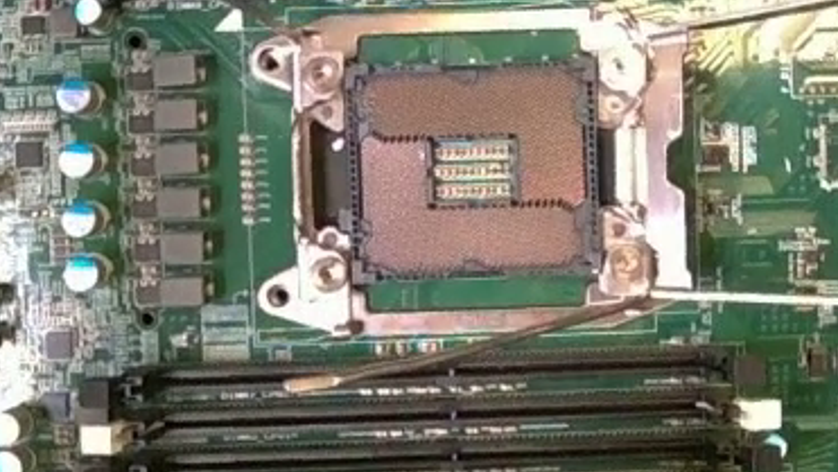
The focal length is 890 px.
> Let me know whether the CPU socket at (473, 175) exceeds 11 centimetres in width.
No
> the depth at the CPU socket at (473, 175), in cm? A rough figure will do. Spell it out.
Twenty-one centimetres
